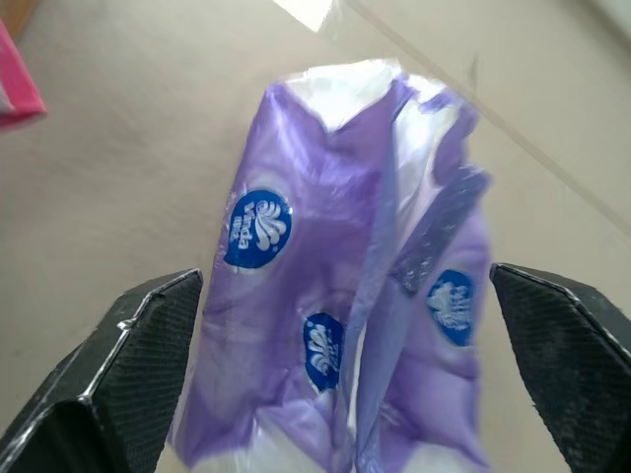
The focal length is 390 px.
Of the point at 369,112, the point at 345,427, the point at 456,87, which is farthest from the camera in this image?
the point at 456,87

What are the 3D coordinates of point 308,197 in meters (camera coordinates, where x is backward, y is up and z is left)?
(-0.119, 0.012, 0.001)

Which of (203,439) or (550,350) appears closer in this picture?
(550,350)

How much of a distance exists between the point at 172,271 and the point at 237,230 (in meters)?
0.036

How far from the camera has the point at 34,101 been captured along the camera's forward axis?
0.319ft

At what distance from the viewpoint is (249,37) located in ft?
0.574

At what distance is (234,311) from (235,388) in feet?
0.072

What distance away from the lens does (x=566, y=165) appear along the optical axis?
22.0cm

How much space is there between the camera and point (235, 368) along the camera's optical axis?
11.4 centimetres

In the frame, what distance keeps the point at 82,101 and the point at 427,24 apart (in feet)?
0.602

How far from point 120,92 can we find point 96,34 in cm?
2.4

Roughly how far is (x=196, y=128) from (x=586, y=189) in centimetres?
21.2

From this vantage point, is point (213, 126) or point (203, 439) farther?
point (213, 126)

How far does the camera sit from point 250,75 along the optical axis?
16.9cm

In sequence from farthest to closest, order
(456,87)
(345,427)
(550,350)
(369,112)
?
(456,87) → (369,112) → (345,427) → (550,350)

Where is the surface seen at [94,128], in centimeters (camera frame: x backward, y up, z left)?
(-14.0, 4.0, 7.8)

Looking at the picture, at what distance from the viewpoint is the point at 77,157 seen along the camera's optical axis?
0.443ft

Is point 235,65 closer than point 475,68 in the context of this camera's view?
Yes

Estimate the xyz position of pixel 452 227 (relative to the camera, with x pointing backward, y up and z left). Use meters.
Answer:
(-0.117, 0.003, -0.042)

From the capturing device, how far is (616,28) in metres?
0.257

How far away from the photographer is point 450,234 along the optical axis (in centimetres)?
11.6

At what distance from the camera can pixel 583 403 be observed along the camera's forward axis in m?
0.068

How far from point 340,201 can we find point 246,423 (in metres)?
0.070
